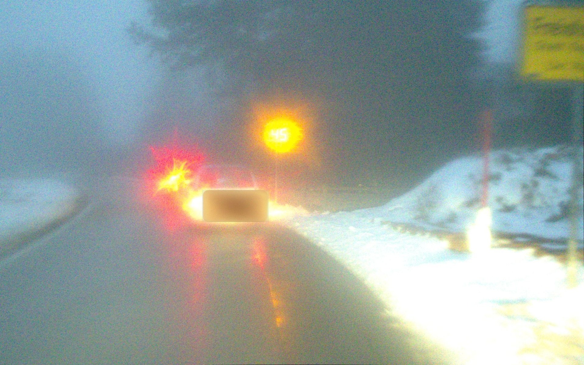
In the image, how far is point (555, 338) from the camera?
721 cm

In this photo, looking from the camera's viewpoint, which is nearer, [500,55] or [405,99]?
[500,55]

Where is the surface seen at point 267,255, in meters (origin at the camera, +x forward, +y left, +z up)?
(21.29, 0.46, -1.57)

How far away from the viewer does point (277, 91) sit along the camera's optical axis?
114 feet

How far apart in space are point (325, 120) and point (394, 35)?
3.19 m

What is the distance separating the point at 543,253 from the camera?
10022 millimetres

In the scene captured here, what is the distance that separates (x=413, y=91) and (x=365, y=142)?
74.5 inches

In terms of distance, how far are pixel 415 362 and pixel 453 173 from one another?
15.1 metres

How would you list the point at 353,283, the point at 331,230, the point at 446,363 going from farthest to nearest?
1. the point at 331,230
2. the point at 353,283
3. the point at 446,363

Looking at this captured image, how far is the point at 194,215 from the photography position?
2104 cm

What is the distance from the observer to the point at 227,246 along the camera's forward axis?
832 inches

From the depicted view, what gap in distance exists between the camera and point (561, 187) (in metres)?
20.8

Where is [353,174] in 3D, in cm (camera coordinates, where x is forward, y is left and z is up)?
(2680, -164, 11)

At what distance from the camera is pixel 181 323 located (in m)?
9.71

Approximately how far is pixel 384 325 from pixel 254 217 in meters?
11.7

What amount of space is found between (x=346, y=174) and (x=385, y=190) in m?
1.09

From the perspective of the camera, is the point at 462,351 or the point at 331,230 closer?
the point at 462,351

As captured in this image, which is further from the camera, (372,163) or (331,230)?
(372,163)

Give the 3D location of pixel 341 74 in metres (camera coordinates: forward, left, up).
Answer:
(25.23, -1.25, 2.49)

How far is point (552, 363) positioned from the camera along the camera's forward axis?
677 centimetres

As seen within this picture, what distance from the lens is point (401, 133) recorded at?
27.1m

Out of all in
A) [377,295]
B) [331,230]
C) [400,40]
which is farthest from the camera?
[400,40]

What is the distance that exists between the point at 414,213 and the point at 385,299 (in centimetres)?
865
